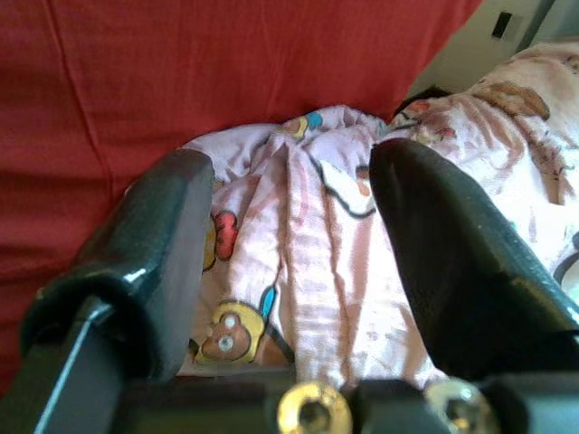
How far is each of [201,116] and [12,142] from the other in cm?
21.0

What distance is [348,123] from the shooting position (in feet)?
2.240

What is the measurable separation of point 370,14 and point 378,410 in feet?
1.725

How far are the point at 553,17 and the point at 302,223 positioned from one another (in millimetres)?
1292

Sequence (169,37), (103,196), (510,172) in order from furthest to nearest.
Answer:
(510,172) → (103,196) → (169,37)

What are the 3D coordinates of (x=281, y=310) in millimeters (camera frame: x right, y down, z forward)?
(-5, 98, 369)

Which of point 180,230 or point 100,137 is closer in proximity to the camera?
point 180,230

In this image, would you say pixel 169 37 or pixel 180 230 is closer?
pixel 180 230

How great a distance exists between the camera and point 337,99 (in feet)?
2.079

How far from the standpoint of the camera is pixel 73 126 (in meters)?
0.353

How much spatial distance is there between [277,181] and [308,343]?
0.615ft

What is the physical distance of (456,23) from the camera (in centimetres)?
61.2

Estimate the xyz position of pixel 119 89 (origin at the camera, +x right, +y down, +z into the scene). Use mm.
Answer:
(-163, -123, 349)

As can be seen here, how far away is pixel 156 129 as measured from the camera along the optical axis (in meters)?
0.434

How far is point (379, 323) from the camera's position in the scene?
37.7 centimetres

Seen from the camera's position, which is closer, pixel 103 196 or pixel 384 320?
pixel 384 320

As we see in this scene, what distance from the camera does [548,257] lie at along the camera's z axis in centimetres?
43.6

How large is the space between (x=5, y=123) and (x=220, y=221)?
0.703 feet

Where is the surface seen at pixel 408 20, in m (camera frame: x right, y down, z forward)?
(0.181, -0.290, 0.528)

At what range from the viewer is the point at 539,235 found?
0.449 metres

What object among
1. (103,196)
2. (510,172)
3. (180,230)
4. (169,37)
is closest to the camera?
(180,230)

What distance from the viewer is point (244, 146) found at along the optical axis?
523 mm

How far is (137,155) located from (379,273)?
0.327 metres
